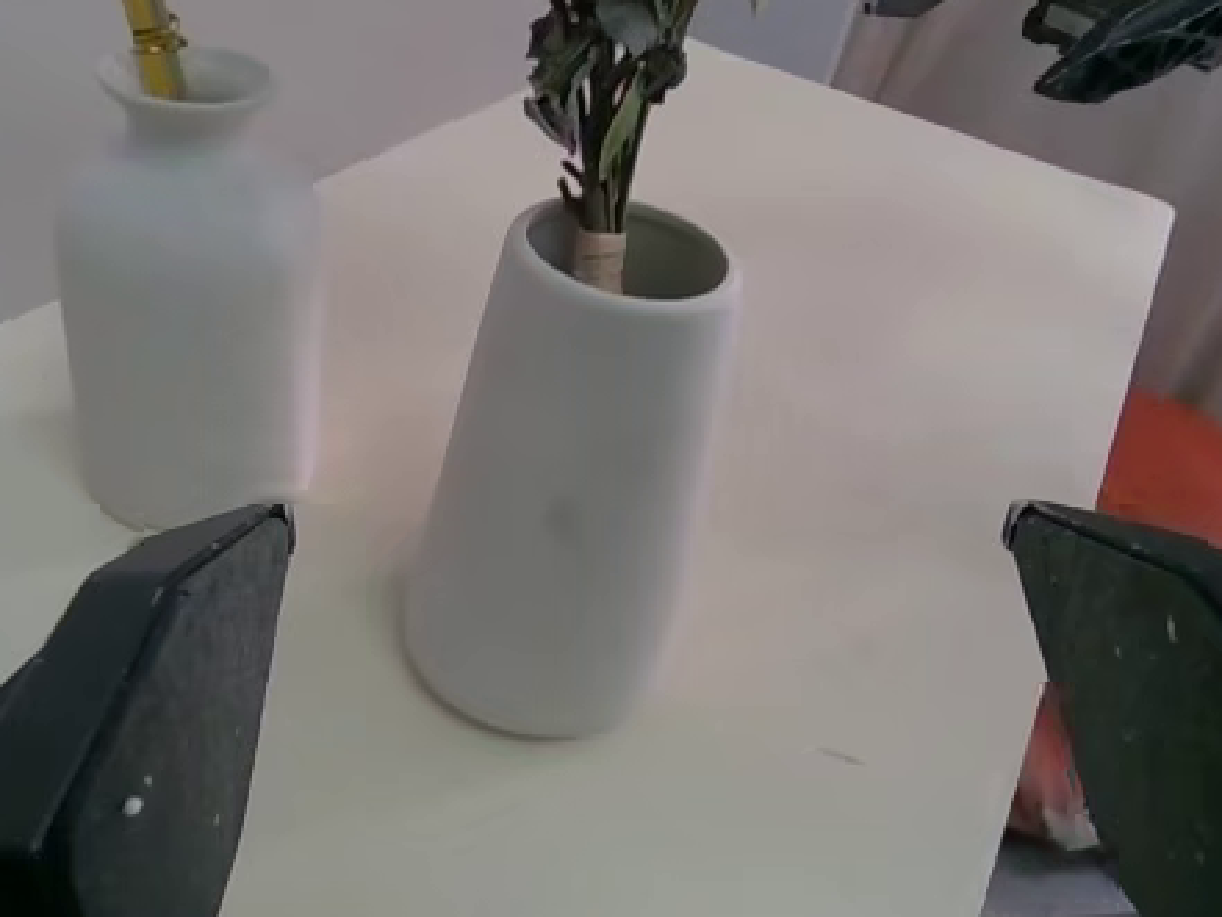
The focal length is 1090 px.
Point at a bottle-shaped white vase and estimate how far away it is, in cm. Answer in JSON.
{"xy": [184, 295], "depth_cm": 28.5}
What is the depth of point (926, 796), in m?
0.307
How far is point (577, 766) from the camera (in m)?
0.295
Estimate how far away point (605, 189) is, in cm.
25.5
